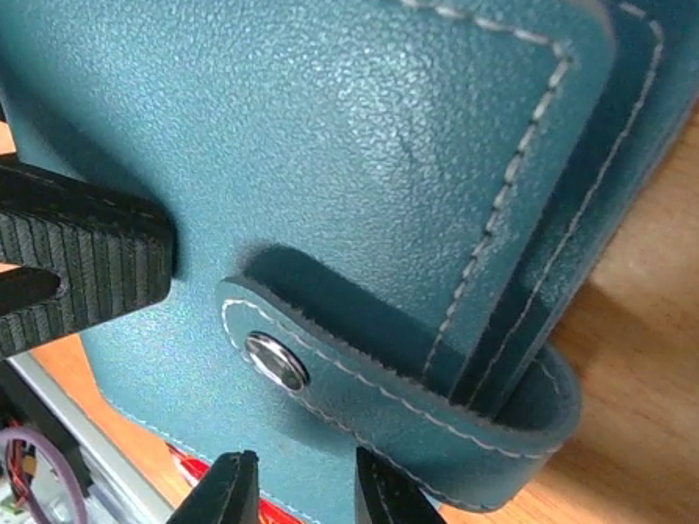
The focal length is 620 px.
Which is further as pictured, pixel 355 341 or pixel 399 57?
pixel 355 341

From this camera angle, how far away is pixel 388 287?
0.067 metres

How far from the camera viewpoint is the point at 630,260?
0.209 ft

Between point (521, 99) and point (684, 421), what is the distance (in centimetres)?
4.3

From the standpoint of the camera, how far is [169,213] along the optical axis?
80mm

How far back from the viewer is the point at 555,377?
0.233 ft

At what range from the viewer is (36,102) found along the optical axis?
0.077 m

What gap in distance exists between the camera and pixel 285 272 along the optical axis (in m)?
0.074

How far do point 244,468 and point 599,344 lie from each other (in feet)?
0.161

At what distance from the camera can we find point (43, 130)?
0.080 m

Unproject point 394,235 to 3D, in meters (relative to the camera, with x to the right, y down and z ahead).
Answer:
(0.004, -0.003, 0.062)

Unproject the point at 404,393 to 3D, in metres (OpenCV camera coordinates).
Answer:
(0.006, 0.015, 0.069)

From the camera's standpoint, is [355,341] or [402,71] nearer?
[402,71]

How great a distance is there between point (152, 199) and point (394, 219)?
0.036 meters

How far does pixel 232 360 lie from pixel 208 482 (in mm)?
21

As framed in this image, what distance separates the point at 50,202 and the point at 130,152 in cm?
1.1

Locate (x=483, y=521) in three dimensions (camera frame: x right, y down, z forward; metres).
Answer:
(0.023, 0.044, 0.105)

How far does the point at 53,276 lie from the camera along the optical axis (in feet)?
0.274

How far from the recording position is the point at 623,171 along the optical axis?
0.053 m
